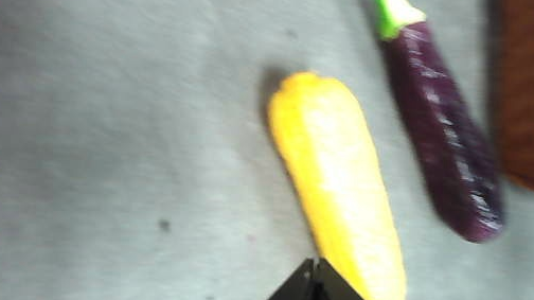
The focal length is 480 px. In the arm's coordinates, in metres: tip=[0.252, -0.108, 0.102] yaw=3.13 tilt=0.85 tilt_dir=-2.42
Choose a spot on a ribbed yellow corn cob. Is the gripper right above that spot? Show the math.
Ribbed yellow corn cob: at (336, 191)
Where the gripper would land: (172, 271)
Gap right in the picture ≈ 0.065 m
Gap up in the picture ≈ 0.036 m
Picture right, in the arm's axes = (cos(yaw), sin(yaw)) = (cos(3.13), sin(3.13)) = (-1.000, 0.012)
Picture up, in the arm's axes = (-sin(yaw), cos(yaw)) = (-0.012, -1.000)
Move = gap right × picture right + gap up × picture up = 0.065 × (-1.000, 0.012) + 0.036 × (-0.012, -1.000) = (-0.065, -0.035) m
New position = tip + move = (0.252, -0.108) + (-0.065, -0.035) = (0.187, -0.143) m
Length of the move = √((-0.065)² + (-0.035)²) = 0.074 m
Lined up (within 0.02 m)? 0.074 ≥ 0.02, so no
